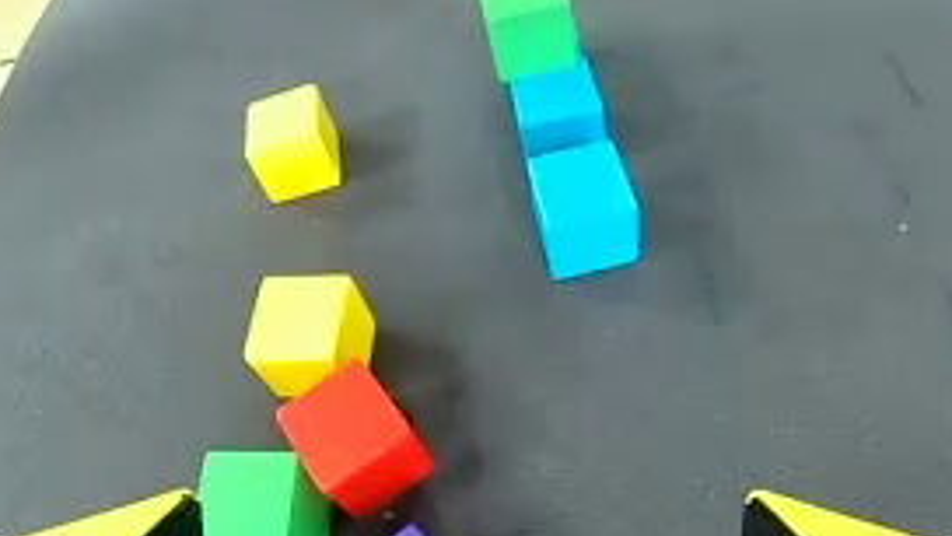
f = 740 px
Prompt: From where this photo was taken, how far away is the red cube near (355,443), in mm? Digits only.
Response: 192

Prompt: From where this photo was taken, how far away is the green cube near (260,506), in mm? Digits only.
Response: 184

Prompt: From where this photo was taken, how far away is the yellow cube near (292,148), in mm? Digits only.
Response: 272

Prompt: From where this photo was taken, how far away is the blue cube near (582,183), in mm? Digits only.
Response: 232

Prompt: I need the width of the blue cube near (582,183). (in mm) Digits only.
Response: 30

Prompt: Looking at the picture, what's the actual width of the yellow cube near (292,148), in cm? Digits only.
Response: 3.5

